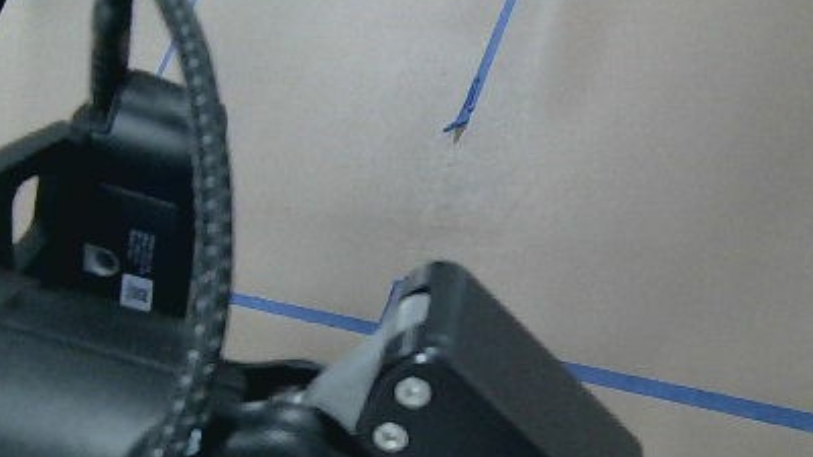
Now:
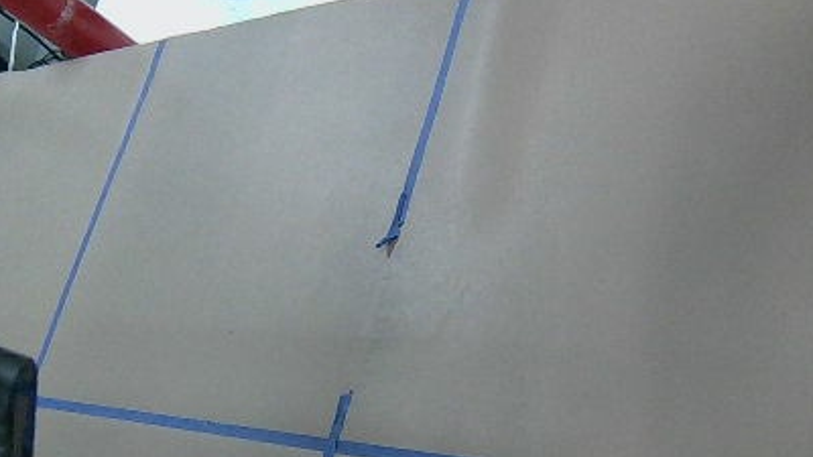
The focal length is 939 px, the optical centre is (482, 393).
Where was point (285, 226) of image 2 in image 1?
[349, 105]
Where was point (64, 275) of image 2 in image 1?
hidden
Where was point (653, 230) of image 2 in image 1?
[738, 132]
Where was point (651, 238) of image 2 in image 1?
[735, 140]
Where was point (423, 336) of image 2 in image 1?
[485, 226]
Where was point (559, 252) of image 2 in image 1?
[636, 149]
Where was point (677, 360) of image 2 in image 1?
[750, 268]
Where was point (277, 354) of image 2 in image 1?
[332, 235]
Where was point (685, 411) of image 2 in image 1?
[754, 320]
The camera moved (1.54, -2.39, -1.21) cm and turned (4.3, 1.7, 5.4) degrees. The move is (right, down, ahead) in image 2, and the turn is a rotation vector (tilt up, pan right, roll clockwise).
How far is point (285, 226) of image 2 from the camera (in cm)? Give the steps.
Same point in image 1: (349, 105)
Lens distortion: small
With the camera's turn undone = (349, 105) rotated by (-4.3, -1.7, -5.4) degrees = (300, 194)
Parallax in y = 194 - 226 = -32 px
Pixels from centre = 194 - 393 = -199 px
Depth = (focal length * move down - pixels from centre * move ahead) / parallax = (939 * (-2.39) - (-199) * (-1.21)) / (-32) = (-2244.21 - 240.79) / (-32) = -2485 / (-32) = 77.7 cm
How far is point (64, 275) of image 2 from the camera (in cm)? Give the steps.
Same point in image 1: hidden, so can't triangulate
Estimated depth ~ 93.7 cm
